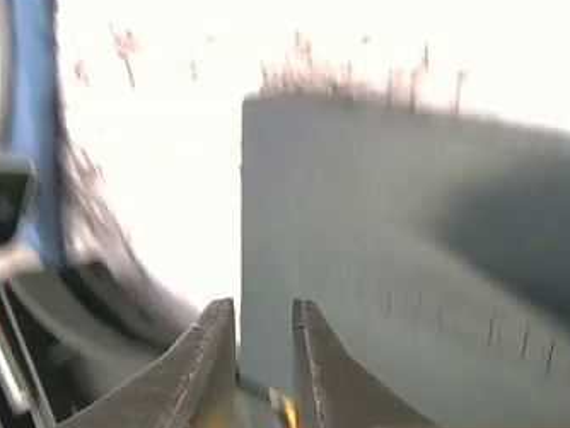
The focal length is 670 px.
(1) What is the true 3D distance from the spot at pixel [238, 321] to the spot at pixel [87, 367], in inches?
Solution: 2.6
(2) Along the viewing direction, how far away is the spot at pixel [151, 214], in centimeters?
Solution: 28.9
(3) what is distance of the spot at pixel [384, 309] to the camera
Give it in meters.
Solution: 0.181
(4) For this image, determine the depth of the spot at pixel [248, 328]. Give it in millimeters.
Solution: 222
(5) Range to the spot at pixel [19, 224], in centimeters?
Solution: 29.4
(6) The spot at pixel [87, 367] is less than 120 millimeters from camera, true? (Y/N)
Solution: N
